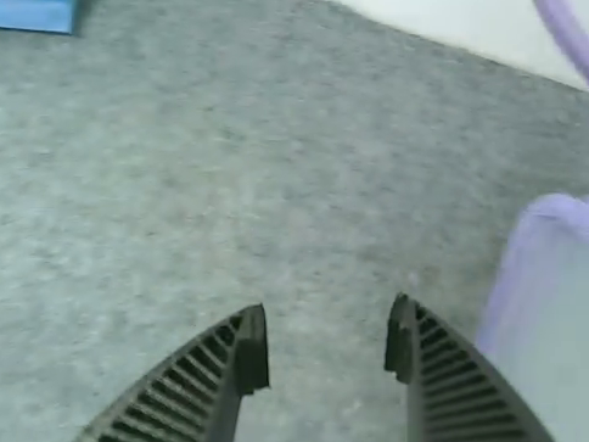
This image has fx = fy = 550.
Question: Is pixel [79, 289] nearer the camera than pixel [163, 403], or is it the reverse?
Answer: pixel [163, 403]

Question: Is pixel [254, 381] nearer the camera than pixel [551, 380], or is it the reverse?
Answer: pixel [254, 381]

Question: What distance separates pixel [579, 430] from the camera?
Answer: ~33.0 cm

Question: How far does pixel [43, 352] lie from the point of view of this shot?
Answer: ~31.0 cm

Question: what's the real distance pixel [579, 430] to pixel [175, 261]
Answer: ~26.2 cm

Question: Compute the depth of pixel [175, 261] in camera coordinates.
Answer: ~33.7 cm

